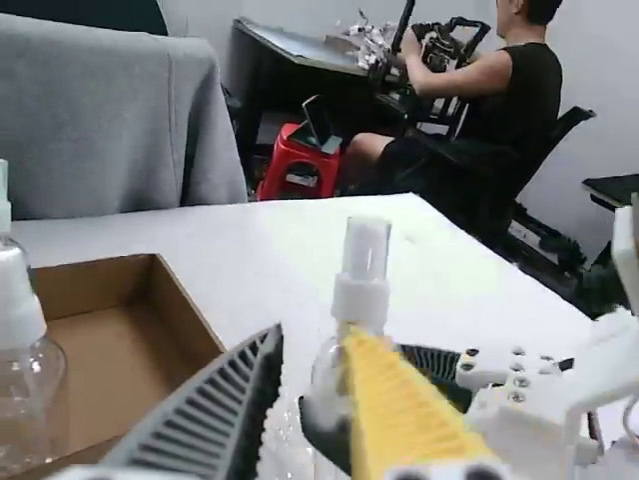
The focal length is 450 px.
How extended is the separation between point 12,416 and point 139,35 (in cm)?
34.9

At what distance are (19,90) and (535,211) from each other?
2548mm

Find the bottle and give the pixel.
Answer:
[357,290]

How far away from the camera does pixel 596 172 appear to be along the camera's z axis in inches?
86.61

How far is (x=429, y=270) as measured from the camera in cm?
57.8

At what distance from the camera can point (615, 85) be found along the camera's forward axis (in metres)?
2.099

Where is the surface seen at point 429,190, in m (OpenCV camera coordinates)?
(0.400, -0.187, 1.648)

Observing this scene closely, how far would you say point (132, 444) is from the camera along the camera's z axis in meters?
0.079

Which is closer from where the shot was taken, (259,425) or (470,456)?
(470,456)

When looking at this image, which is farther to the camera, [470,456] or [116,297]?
[116,297]

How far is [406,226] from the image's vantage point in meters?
0.671

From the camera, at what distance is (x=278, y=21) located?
227.8 centimetres

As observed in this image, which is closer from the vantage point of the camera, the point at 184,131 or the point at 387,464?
the point at 387,464

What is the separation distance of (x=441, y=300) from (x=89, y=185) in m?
0.406

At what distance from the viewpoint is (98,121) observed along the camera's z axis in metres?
0.443

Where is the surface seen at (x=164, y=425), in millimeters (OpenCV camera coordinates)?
(-29, 34, 84)

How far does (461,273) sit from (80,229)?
45.5 cm

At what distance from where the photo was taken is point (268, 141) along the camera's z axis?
6.905 ft
